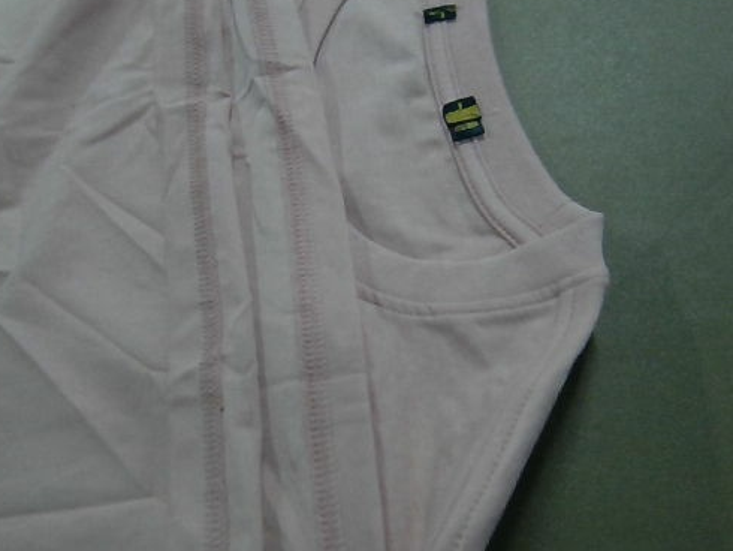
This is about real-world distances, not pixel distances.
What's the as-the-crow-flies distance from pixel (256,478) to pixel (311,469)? Around 2 centimeters
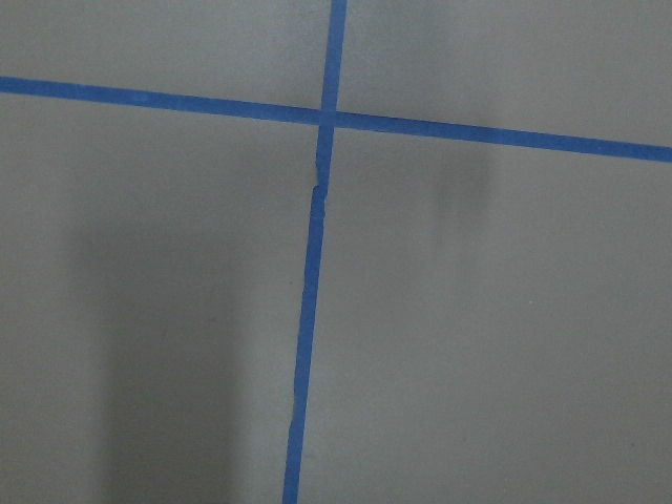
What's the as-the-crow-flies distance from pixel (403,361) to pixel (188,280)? Around 15 centimeters
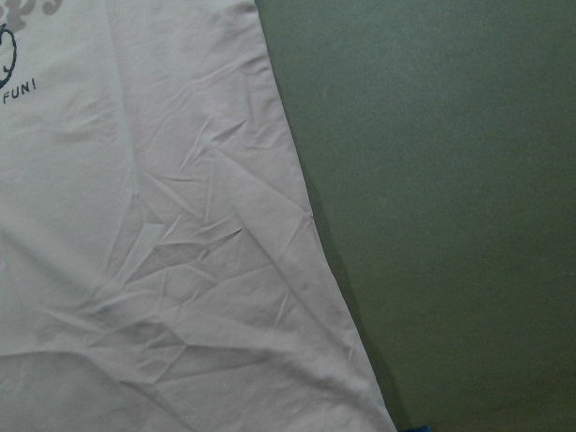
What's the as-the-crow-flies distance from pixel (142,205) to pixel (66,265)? Around 7 centimeters
